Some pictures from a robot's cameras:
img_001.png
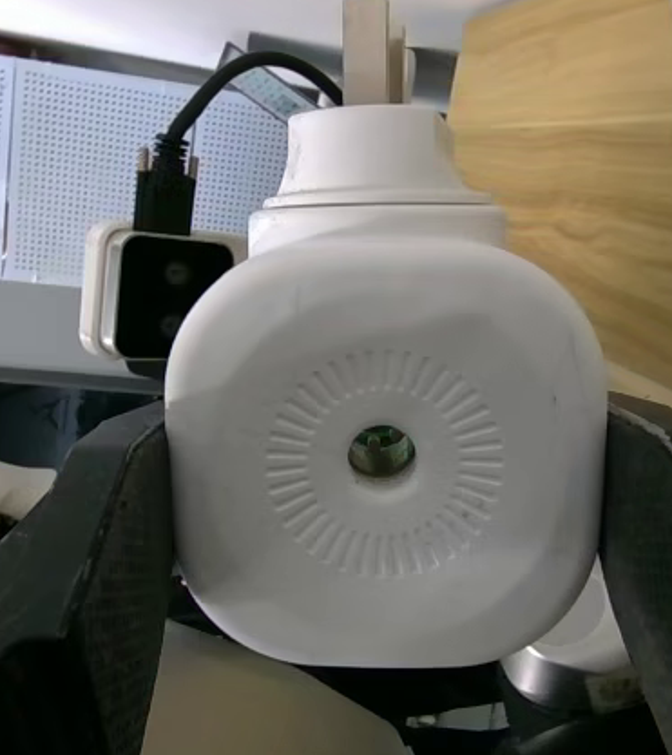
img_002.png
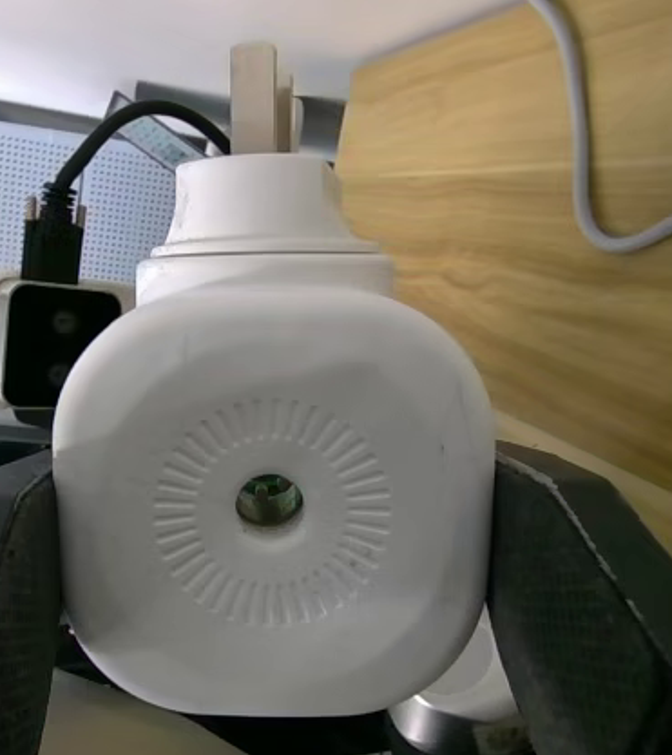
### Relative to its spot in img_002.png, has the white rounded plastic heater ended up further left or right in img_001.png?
Right.

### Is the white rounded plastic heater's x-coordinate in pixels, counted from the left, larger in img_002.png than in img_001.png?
No.

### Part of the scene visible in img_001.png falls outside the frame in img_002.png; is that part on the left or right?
Left.

